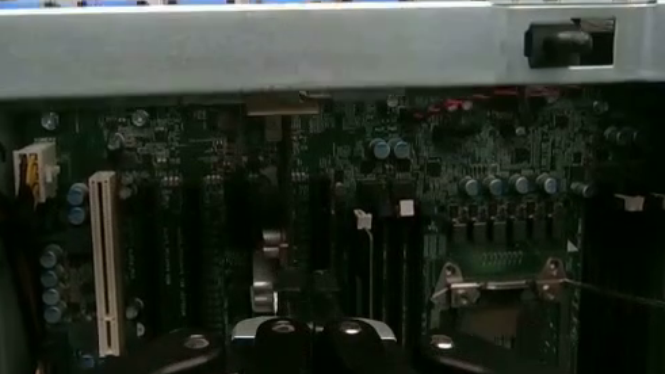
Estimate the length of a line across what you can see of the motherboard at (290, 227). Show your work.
True size ≈ 27.1 cm
Endpoints: (41, 227), (581, 227)
Size in pixels = 581 − 41 = 540 px
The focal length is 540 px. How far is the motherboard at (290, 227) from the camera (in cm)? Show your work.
Depth = focal length × true size / size in pixels = 540 × 27.1 / 540 = 27.1 cm
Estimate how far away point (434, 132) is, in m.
0.26
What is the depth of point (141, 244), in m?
0.26
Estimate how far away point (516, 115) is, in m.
0.27
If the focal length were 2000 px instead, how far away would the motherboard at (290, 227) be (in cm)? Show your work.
Depth = focal length × true size / size in pixels = 2000 × 27.1 / 540 = 100.4 cm
